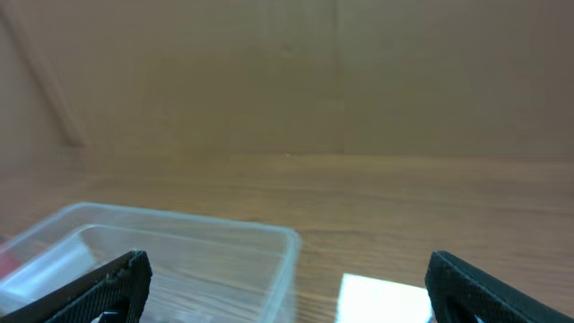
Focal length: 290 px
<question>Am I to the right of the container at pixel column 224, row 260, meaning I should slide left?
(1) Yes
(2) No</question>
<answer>1</answer>
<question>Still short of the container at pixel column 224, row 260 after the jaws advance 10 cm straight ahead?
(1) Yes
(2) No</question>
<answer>1</answer>
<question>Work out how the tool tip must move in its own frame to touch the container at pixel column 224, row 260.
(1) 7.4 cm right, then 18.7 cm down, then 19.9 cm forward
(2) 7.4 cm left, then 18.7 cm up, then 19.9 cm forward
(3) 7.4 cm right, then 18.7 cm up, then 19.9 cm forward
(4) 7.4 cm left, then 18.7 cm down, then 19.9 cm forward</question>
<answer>4</answer>
